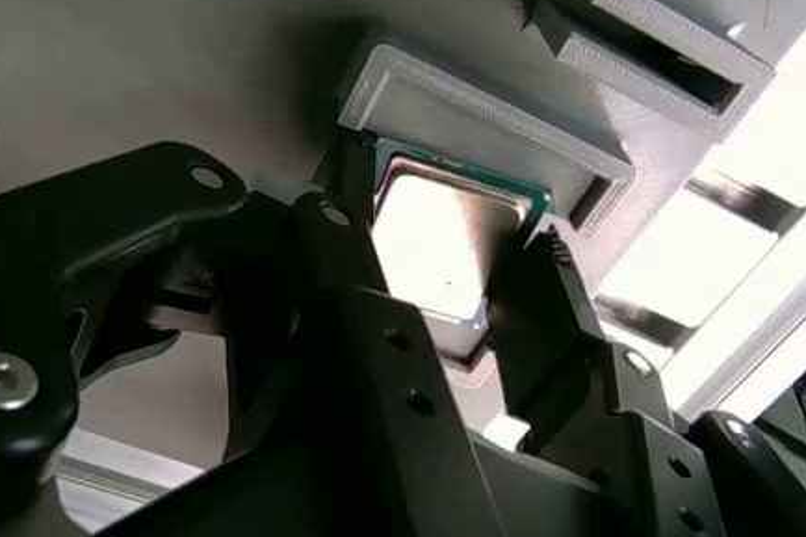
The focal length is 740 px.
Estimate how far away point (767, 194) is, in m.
0.170
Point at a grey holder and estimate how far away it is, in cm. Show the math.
Location: (624, 41)
Edge pixels: (581, 9), (743, 114)
Size in the image = √((743 − 581)² + (114 − 9)²) = 193 px
Actual size ≈ 3.4 cm
Depth = focal length × actual size / size in the image = 740 × 3.4 / 193 = 13.0 cm
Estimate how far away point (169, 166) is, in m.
0.109
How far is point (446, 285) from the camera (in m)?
0.155
